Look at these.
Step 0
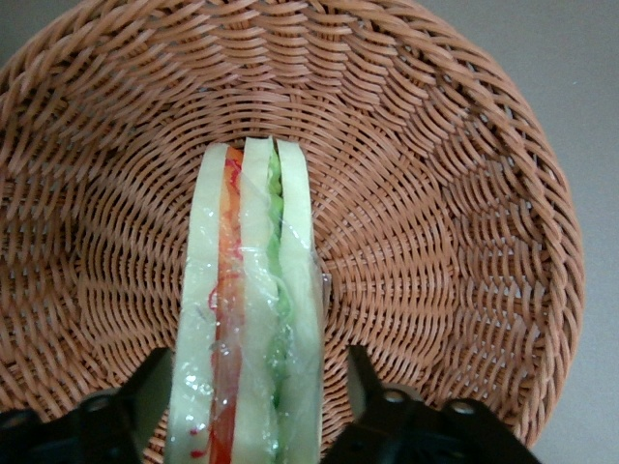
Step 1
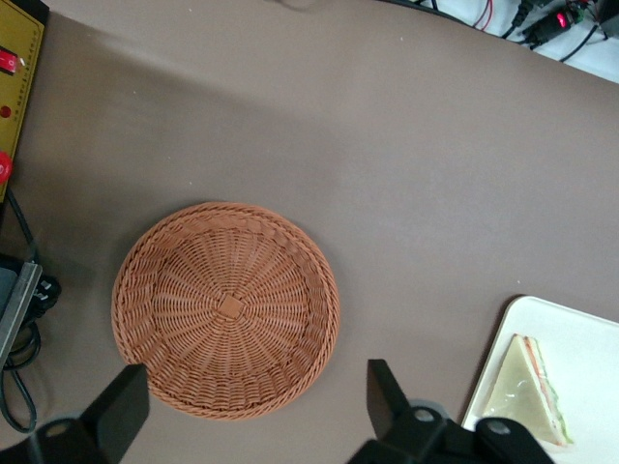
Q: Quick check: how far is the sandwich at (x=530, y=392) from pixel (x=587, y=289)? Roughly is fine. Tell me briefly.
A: About 191mm apart.
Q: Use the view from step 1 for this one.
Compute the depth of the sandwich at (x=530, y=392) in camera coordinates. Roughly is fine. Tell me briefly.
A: Around 535mm.
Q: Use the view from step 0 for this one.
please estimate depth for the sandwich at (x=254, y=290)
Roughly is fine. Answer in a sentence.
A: It's 134mm away.
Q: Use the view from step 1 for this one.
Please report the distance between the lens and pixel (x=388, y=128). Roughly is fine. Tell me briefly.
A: Maybe 529mm.
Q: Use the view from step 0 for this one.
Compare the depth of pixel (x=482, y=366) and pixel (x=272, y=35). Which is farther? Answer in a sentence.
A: My answer is pixel (x=482, y=366).
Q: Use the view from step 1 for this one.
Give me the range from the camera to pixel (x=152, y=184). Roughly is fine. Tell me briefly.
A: Maybe 513mm.
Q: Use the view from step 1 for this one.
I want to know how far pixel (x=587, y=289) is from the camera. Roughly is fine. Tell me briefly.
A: About 584mm from the camera.
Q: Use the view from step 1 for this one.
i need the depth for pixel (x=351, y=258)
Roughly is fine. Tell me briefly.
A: Depth: 548mm.
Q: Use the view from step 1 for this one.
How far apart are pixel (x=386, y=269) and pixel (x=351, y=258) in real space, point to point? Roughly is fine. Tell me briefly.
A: Somewhere around 55mm.
